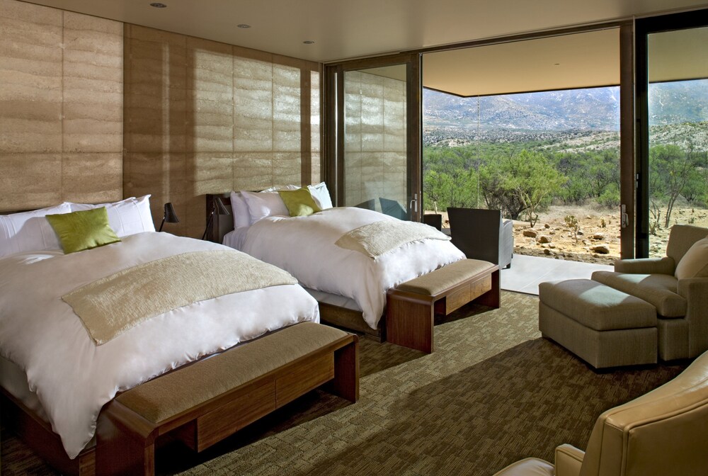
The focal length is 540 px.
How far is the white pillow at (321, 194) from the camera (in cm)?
591.8
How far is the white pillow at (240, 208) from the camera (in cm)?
528.9
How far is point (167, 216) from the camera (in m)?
4.539
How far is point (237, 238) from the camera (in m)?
5.160
